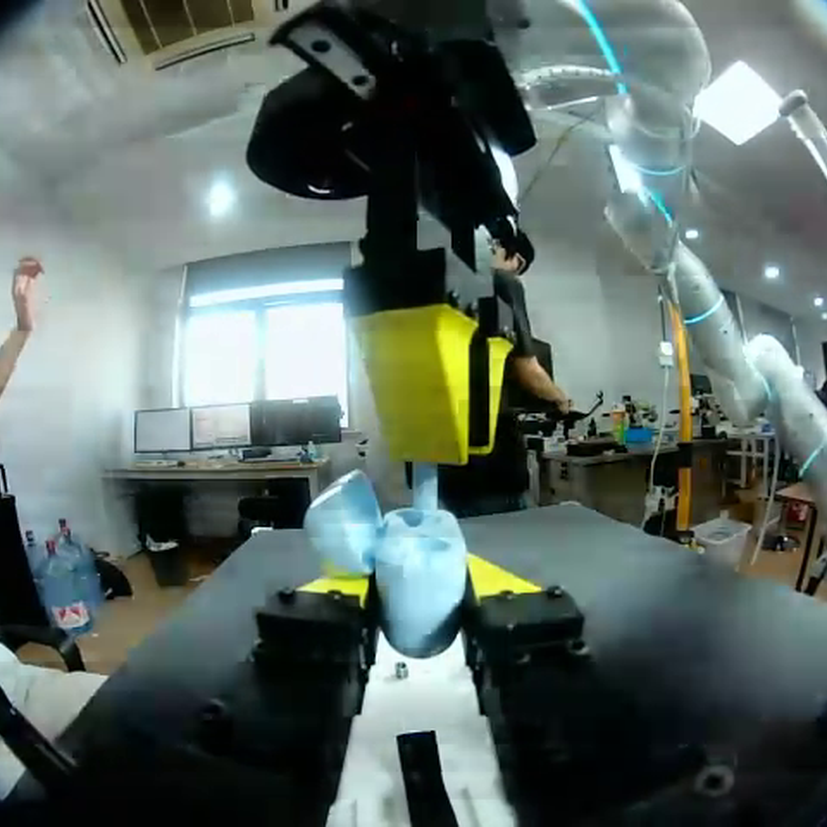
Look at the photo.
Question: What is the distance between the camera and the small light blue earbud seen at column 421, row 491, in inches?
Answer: 4.0 in

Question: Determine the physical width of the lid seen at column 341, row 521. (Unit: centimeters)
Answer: 2.2 cm

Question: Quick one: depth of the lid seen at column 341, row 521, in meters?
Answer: 0.096 m

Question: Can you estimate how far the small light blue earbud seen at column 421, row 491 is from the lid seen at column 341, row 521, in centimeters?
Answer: 2.4 cm

